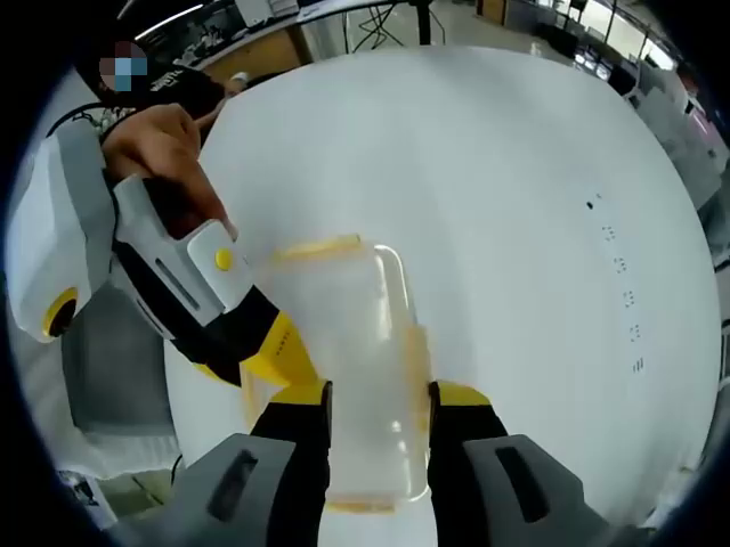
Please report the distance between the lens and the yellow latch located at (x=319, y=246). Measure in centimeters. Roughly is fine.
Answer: About 23 cm from the camera.
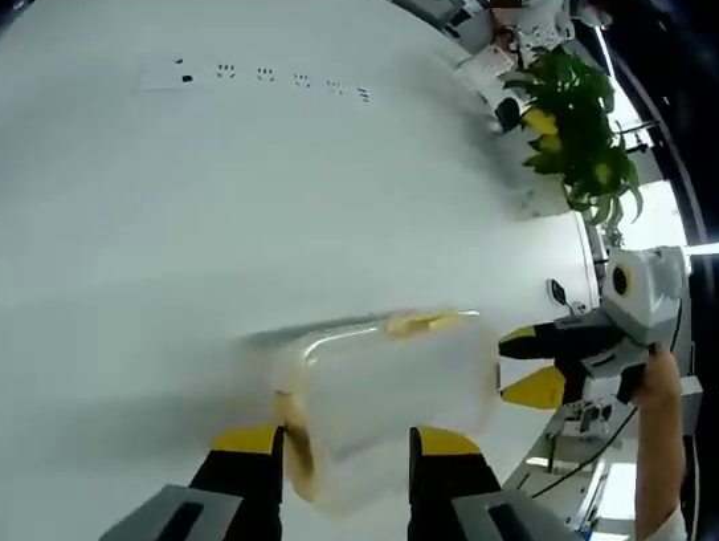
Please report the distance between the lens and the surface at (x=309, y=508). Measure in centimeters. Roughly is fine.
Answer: About 16 cm from the camera.
